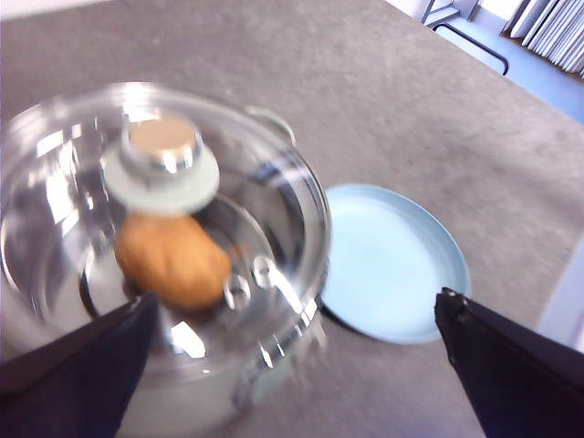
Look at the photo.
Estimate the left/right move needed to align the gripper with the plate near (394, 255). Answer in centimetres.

right: 11.3 cm

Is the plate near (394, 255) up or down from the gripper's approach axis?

down

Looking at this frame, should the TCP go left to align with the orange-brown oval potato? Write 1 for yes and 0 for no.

1

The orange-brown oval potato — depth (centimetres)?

30.4 cm

